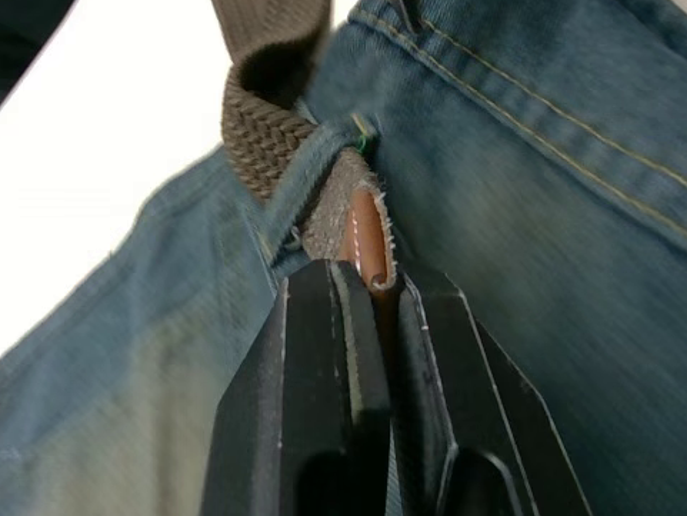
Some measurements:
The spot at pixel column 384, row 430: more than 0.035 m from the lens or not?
Yep

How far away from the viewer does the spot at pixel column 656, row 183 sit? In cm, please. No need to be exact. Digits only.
11

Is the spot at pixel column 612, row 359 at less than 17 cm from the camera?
Yep

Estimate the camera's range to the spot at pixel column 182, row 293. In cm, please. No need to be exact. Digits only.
21

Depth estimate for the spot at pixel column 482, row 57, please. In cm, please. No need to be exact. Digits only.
16

